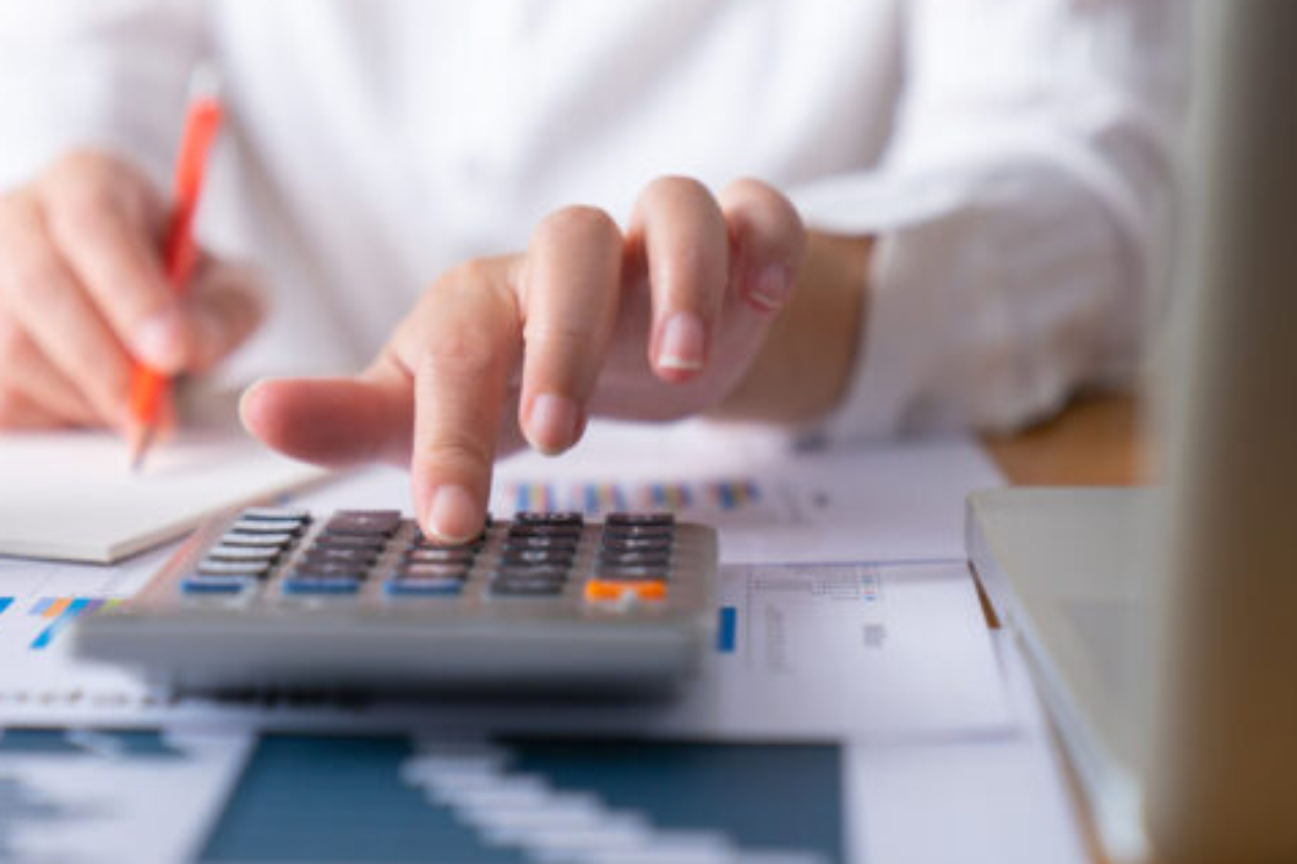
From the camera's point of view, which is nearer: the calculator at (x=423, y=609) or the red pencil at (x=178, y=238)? The calculator is nearer the lens.
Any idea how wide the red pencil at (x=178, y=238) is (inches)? 0.4 inches or so.
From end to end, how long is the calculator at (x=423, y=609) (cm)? 11.8 centimeters, roughly.
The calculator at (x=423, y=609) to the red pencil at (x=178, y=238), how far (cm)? Approximately 32.7 centimeters.
